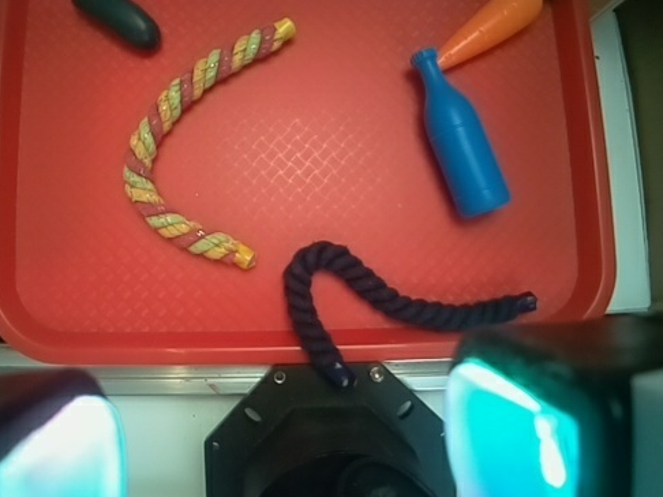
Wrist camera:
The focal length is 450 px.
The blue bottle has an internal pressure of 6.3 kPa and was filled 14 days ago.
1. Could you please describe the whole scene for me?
A red tray with a textured base holds a blue bottle, a multicoloured twisted rope, an orange carrot-shaped object and a dark green rounded object. A dark twisted rope lies partly in the tray and hangs over its near edge. Parts of a gripper are visible along the bottom of the photo.
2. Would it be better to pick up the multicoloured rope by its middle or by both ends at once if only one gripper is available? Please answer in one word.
Middle
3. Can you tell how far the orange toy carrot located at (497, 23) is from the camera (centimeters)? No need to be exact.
28
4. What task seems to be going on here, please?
Picking up or placing objects in a tray
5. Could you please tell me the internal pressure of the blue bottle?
The internal pressure of the blue bottle is 6.3 kPa.
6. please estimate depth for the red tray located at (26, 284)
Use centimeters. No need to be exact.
26
